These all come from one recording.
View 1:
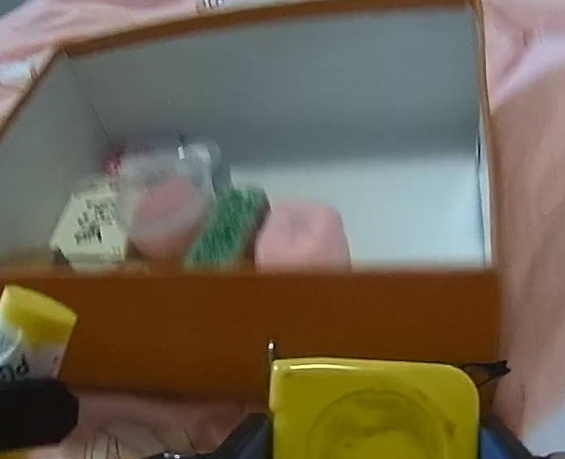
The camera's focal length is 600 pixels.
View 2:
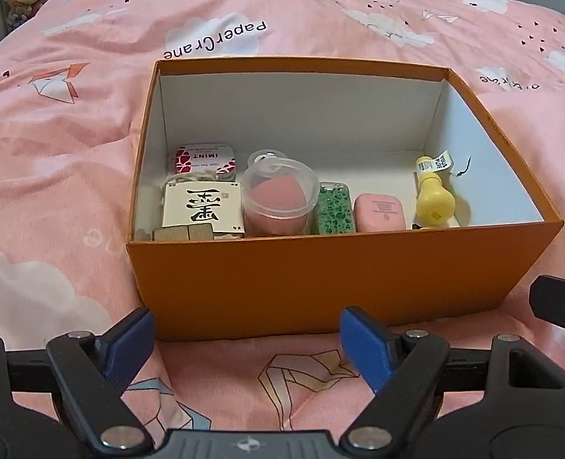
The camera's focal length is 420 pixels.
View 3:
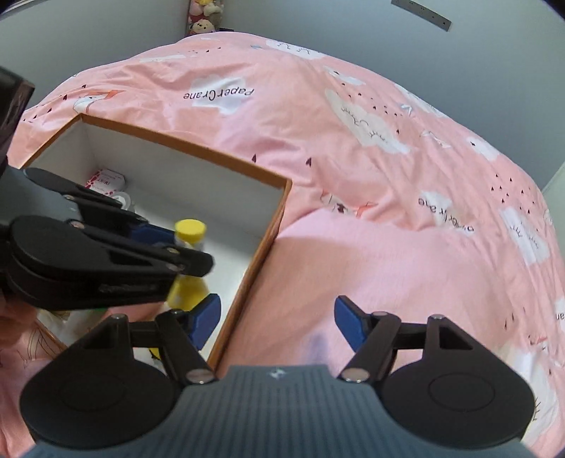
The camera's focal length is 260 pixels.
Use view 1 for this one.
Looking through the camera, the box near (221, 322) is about 26.2 cm away.
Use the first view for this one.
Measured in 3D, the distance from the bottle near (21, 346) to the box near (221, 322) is 12.4 cm.
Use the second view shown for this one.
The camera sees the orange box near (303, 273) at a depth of 25.2 cm.
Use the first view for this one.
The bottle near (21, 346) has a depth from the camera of 14.6 cm.
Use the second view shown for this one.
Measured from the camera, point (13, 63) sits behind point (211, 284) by 27.4 cm.
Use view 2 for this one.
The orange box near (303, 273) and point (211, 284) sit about 5.5 cm from each other.
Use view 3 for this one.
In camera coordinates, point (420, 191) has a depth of 47.6 cm.
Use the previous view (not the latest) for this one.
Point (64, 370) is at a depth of 7.7 cm.
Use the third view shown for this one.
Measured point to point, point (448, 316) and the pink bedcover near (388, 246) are 9.2 cm apart.
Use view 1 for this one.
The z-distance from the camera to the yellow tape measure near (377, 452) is 12.5 cm.
